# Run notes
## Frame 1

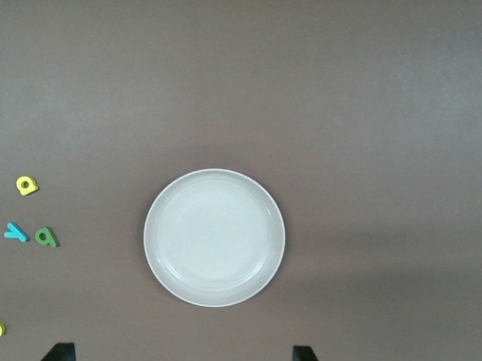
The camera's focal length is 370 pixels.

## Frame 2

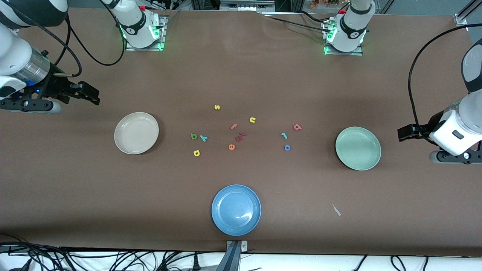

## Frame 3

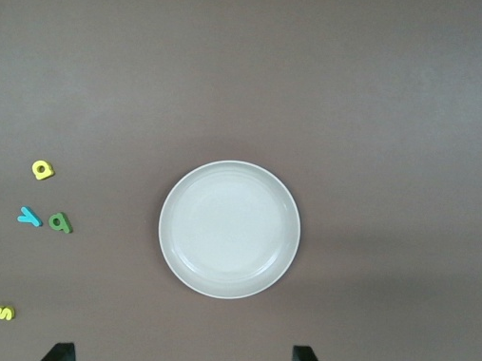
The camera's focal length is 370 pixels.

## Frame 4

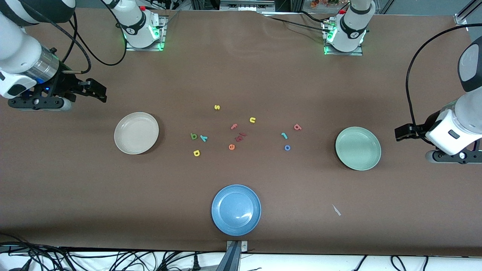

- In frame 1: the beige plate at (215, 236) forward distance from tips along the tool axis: 15 inches
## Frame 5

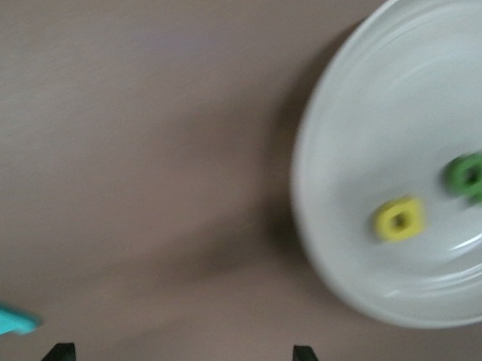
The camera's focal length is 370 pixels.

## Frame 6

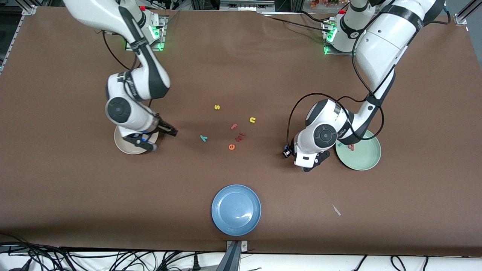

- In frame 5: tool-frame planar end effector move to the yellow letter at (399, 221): right: 5 inches, up: 2 inches
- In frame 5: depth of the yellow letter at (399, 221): 9 inches
